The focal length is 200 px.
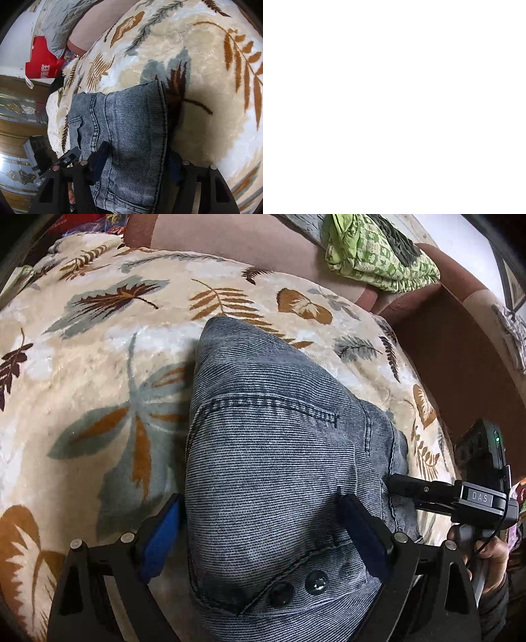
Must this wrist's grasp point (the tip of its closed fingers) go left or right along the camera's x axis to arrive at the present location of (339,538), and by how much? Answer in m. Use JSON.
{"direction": "right", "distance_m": 0.043}

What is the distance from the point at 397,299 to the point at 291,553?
32.52 inches

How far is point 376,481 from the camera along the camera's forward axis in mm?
131

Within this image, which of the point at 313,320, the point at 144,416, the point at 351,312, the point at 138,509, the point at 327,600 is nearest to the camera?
the point at 327,600

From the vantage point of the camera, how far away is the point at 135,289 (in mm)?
163

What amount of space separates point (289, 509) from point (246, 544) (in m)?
0.025

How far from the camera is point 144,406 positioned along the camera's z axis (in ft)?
0.410

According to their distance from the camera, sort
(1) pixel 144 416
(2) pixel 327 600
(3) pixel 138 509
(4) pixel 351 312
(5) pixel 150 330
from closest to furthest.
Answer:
(2) pixel 327 600 → (3) pixel 138 509 → (1) pixel 144 416 → (5) pixel 150 330 → (4) pixel 351 312

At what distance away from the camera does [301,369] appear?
4.67 inches

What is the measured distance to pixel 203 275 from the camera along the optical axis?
0.759 feet

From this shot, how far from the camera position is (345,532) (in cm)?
9.8

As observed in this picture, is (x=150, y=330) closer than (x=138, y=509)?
No

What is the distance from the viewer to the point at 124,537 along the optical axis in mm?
65

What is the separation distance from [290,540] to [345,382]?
203 millimetres

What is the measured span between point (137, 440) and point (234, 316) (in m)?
0.184

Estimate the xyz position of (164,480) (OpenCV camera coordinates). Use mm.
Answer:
(-61, 25, 114)

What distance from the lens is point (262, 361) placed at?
10.9cm

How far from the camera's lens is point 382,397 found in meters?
0.274

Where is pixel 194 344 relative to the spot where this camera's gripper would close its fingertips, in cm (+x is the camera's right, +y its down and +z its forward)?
(-6.2, -12.4, 3.4)

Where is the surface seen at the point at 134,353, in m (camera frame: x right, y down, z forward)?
(-0.107, -0.072, 0.132)

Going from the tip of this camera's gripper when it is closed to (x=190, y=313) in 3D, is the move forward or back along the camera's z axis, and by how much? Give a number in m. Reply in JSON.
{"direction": "forward", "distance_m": 0.051}

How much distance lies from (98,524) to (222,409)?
0.338 feet

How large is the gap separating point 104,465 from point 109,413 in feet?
0.124

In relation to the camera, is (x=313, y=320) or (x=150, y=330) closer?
(x=150, y=330)

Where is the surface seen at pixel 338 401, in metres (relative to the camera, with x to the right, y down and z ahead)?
(0.052, -0.027, 0.130)

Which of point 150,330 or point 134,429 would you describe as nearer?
point 134,429

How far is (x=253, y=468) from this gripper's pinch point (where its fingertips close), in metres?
0.048
